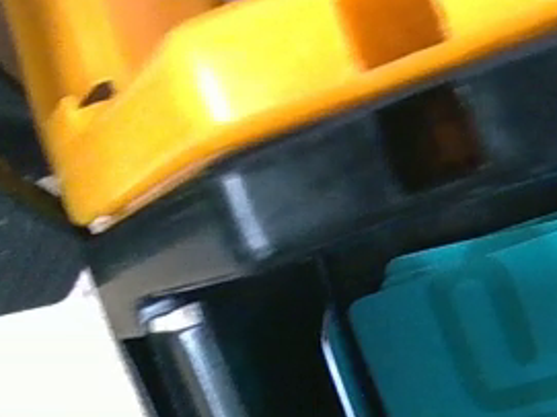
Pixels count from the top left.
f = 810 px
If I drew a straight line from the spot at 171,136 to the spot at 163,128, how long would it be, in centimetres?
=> about 0.2 centimetres
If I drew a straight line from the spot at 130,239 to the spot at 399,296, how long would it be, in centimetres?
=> about 4.9 centimetres
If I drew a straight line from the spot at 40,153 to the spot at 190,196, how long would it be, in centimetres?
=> about 8.4 centimetres
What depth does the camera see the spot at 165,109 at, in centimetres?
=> about 7.0 centimetres
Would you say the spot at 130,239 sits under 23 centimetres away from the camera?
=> yes
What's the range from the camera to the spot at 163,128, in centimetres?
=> about 7.3 centimetres
